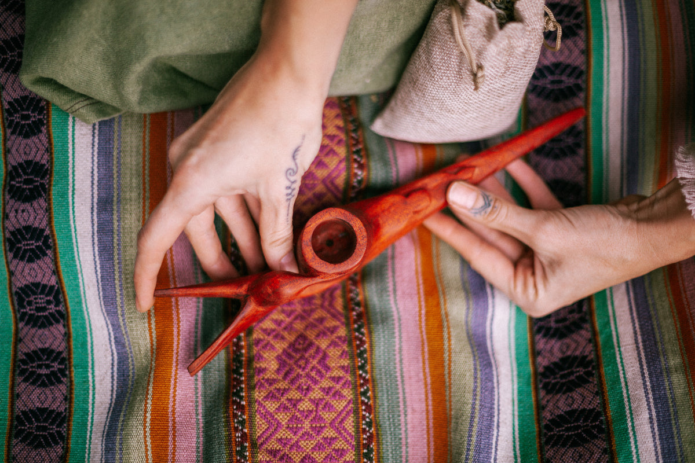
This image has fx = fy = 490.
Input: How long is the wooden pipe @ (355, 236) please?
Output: 11.0 inches
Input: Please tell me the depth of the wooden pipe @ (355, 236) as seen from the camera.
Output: 10.8 inches
